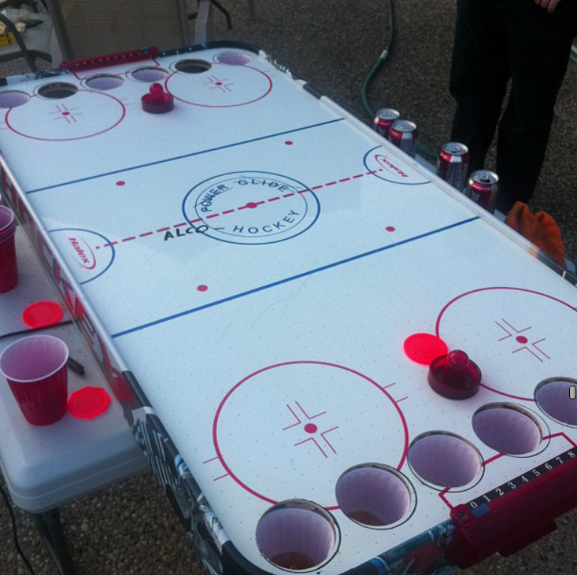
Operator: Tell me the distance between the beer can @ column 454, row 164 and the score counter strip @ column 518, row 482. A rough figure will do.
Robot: 0.9 m
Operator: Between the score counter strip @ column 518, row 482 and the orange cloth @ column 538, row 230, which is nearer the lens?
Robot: the score counter strip
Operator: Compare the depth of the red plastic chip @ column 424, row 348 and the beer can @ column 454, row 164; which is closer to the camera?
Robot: the red plastic chip
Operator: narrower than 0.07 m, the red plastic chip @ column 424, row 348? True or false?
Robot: true
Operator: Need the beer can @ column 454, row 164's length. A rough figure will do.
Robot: 0.1 m
